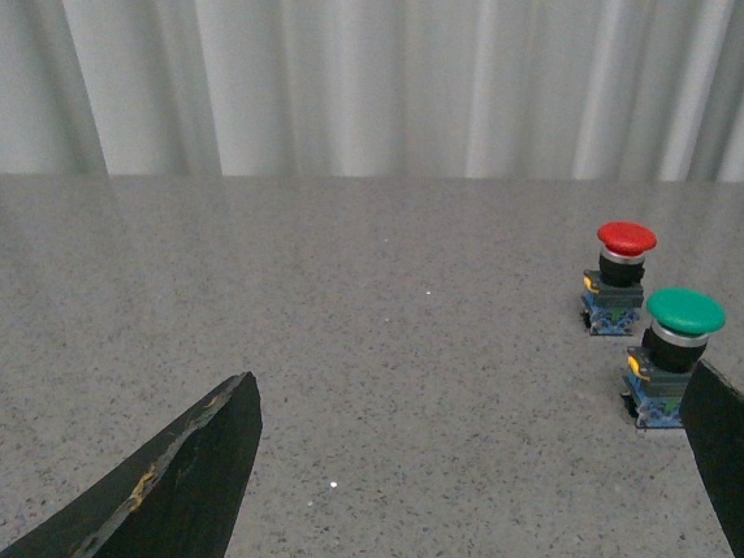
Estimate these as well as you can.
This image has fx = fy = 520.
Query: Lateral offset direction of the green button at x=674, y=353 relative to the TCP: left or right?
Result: right
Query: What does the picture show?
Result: Two push buttons, one red and one green, stand on a speckled grey surface in front of a pale curtain, with dark gripper fingers at the lower edges.
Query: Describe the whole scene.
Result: A speckled grey surface stretches back to a pale, pleated curtain. On the right stand two mushroom-shaped push buttons, with the green one nearer the camera and the red one behind it. Two dark gripper fingers reach in from the lower left and lower right.
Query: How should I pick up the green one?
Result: Grip it gently by the sides of its base or black collar, and avoid pressing the green cap.
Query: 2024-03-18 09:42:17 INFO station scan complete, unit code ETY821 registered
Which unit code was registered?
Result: The registered unit code was ETY821.
